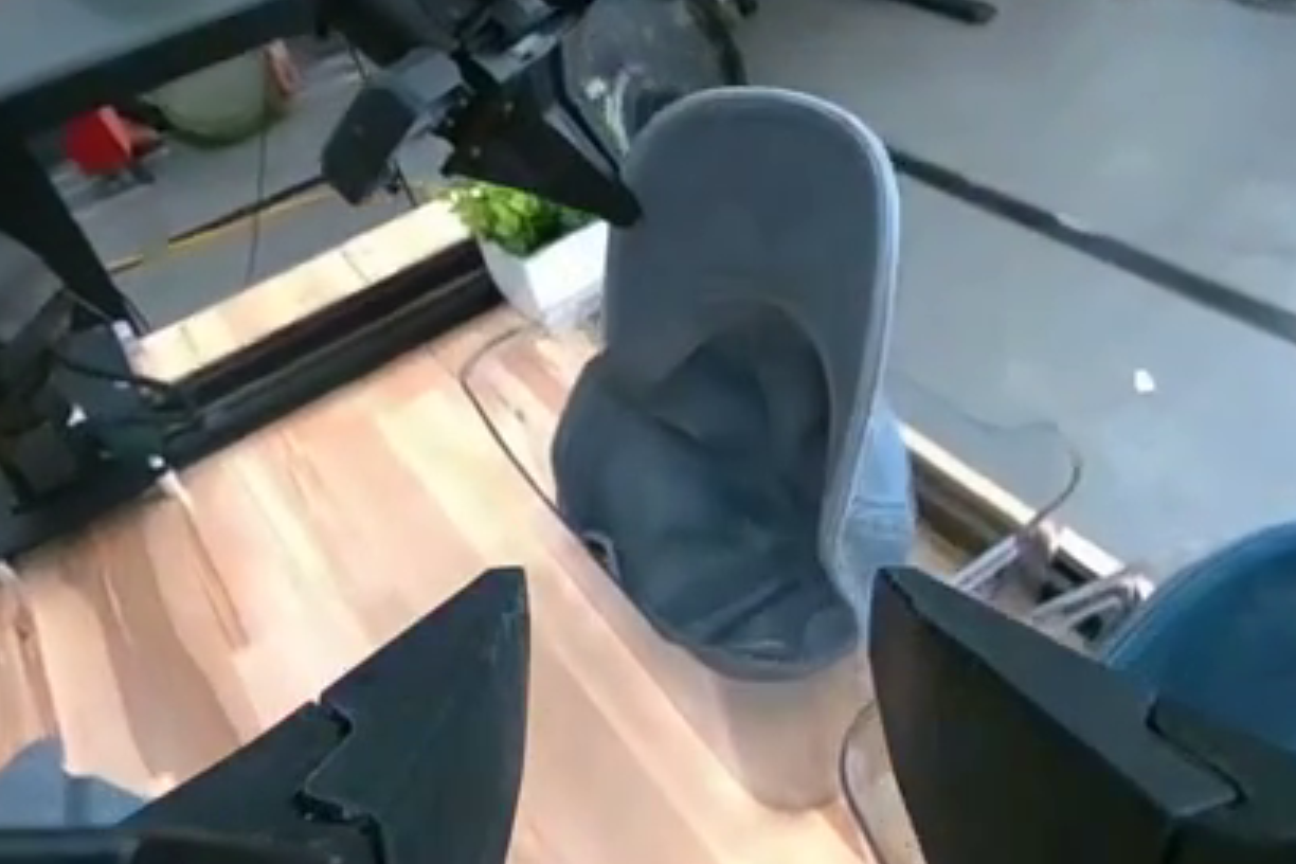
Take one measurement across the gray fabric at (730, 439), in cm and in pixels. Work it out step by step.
Real span ~ 21.2 cm
Edges: (713, 94), (743, 677)
Span in pixels = sqrt((743 - 713)**2 + (677 - 94)**2) = 584 px
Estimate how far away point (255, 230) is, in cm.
272.6
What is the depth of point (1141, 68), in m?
2.616
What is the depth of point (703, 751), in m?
0.439
